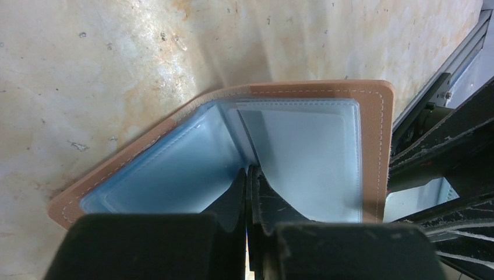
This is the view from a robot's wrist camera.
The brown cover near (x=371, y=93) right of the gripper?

yes

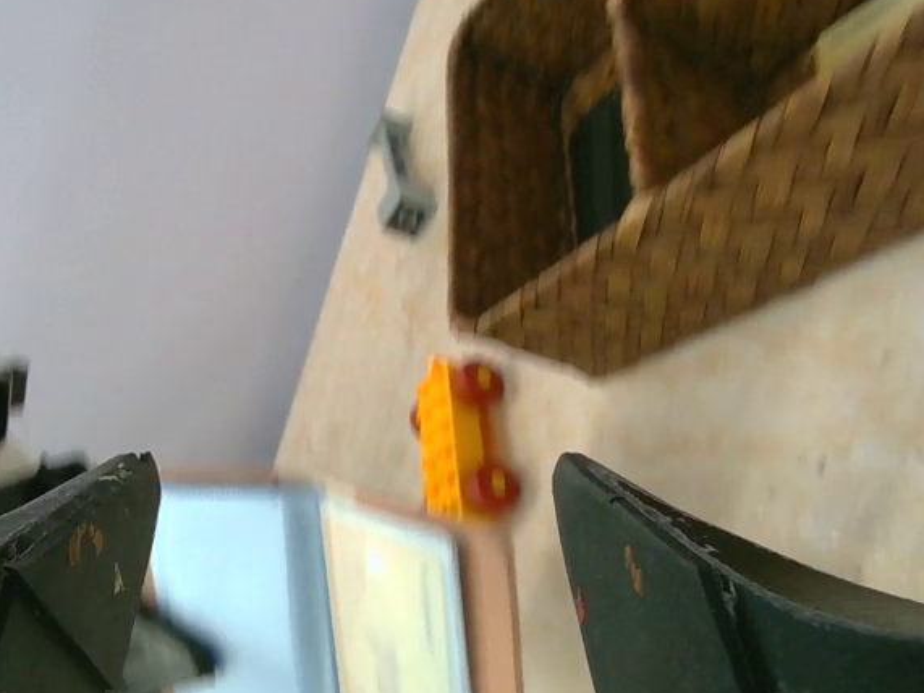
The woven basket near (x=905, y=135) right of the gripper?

yes

